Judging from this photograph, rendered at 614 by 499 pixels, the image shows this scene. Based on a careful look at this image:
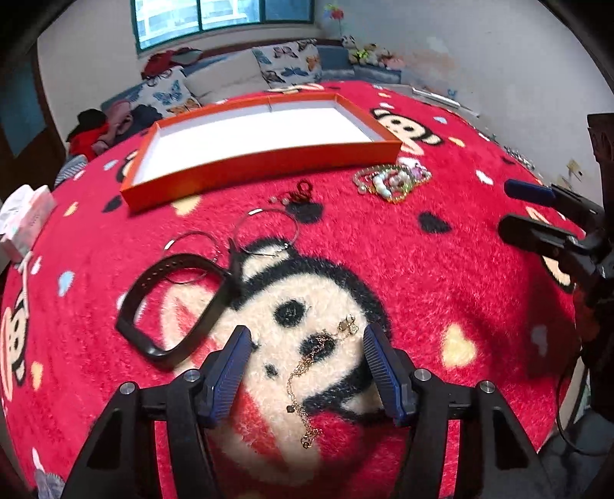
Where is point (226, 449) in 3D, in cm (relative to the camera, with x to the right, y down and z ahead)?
(-4.4, 9.8, 9.3)

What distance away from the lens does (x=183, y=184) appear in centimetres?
18.8

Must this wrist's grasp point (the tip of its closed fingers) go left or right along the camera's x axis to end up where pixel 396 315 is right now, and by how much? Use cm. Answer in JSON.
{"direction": "right", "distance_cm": 5.6}

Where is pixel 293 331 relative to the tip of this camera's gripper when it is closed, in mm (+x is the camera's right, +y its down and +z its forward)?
(-8, 3, 4)

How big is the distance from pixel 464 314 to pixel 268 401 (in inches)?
5.55

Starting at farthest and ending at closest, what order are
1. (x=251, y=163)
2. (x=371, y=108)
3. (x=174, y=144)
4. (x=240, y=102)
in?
(x=371, y=108)
(x=240, y=102)
(x=174, y=144)
(x=251, y=163)

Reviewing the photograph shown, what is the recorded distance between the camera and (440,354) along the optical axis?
12.5cm

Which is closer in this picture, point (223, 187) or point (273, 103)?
point (223, 187)

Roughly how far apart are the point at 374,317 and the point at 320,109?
13.98 inches

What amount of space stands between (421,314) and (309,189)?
0.135m

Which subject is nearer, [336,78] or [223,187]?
[223,187]

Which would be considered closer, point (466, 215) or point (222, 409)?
point (222, 409)

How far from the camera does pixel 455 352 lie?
0.408 ft

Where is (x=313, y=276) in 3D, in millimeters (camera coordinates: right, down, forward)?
(4, 6, 156)

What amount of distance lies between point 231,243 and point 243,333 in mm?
67

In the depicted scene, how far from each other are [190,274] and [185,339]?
0.057m

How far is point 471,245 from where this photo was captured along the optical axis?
0.175 metres

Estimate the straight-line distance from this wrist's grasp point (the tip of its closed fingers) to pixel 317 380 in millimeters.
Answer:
30

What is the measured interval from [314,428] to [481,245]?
203mm

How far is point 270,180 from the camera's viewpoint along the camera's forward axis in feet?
0.714

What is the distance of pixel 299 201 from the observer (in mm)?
199

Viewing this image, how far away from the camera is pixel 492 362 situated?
11.8 cm

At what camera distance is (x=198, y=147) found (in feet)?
0.837

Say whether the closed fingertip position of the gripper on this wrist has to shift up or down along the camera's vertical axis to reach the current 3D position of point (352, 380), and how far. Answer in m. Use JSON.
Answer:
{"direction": "down", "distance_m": 0.028}

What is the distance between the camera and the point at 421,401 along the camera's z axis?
0.062 meters

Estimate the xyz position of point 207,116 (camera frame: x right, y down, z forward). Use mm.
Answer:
(-156, -235, 289)

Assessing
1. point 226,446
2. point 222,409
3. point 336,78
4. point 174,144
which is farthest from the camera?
point 336,78
